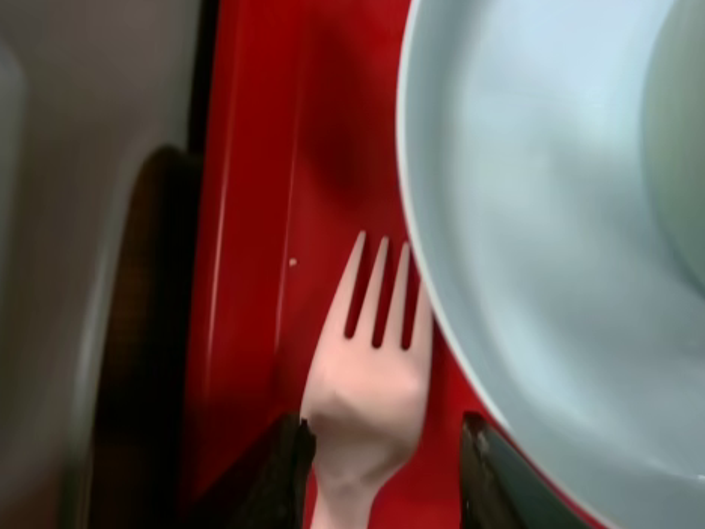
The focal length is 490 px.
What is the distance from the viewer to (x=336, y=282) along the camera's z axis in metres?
0.113

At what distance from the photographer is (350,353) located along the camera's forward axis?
10.6cm

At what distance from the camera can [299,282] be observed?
0.114m

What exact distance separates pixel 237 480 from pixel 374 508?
0.055m

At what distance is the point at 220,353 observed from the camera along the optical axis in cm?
10.2

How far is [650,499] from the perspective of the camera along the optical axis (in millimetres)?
99

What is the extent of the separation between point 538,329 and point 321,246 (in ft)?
0.173

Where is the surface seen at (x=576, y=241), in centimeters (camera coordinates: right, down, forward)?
(5.1, -0.5, 10.8)

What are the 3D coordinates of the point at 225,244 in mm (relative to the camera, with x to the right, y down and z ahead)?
(-26, -4, 101)

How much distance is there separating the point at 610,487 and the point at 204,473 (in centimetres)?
8.5

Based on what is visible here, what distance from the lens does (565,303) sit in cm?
10.8

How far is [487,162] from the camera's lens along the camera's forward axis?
10.9 cm

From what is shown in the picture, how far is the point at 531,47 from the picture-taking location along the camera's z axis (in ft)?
0.359

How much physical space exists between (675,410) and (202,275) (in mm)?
108

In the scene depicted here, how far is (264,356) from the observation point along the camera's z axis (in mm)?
111

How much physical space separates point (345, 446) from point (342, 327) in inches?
1.00

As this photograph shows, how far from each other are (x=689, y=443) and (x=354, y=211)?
0.304ft

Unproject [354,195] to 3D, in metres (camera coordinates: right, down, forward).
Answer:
(0.001, -0.016, 0.114)
